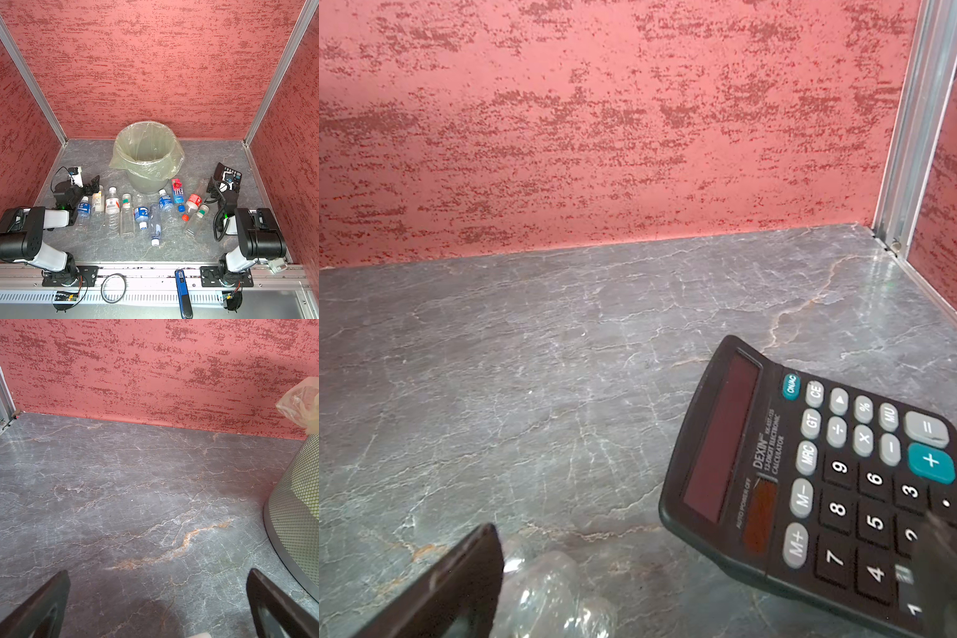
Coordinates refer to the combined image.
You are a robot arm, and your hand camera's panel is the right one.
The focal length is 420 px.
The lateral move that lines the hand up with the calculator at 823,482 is 2.3in to the right.
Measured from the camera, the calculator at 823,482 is 8.1in away.
